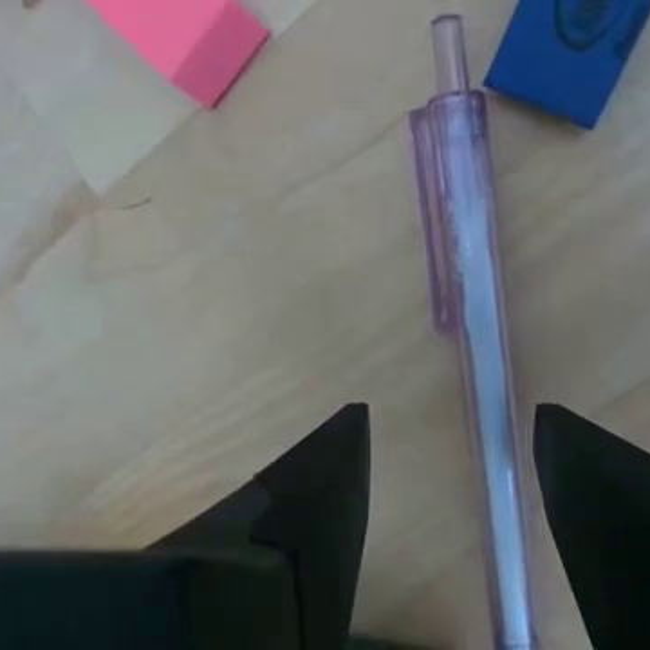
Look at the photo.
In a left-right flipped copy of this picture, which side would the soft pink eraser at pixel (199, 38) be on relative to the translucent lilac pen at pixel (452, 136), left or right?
Right
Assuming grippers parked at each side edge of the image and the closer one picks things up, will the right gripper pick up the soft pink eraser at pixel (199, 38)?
No
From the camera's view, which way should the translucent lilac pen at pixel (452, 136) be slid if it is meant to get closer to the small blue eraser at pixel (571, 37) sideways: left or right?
Right
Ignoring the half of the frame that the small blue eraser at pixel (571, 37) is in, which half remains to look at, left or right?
Left
